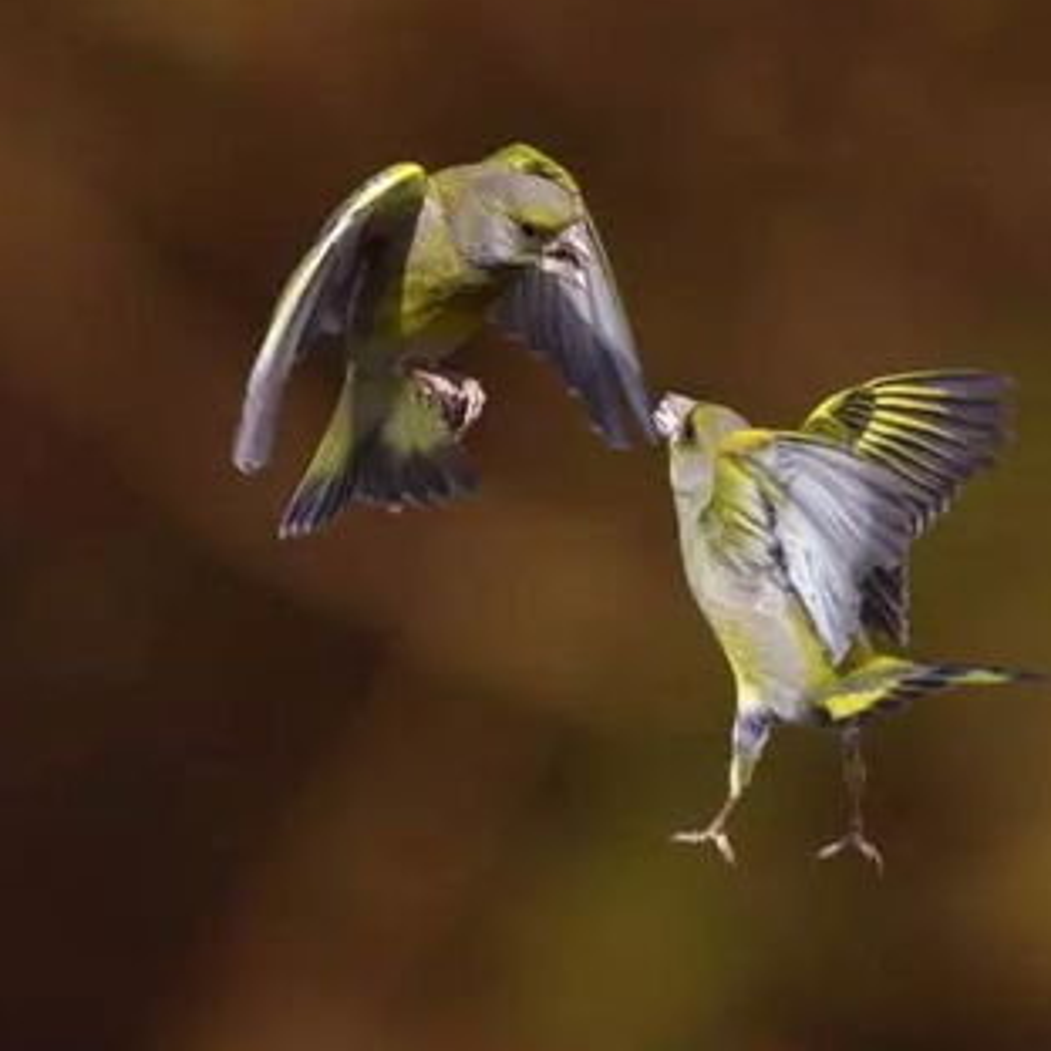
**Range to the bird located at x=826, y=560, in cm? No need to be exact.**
87 centimeters

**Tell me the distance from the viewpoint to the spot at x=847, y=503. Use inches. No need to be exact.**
34 inches

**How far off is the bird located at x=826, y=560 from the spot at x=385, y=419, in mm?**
100 millimeters

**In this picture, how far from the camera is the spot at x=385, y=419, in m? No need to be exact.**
0.89 meters

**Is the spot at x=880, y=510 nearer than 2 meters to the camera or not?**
yes

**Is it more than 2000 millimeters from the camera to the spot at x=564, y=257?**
no

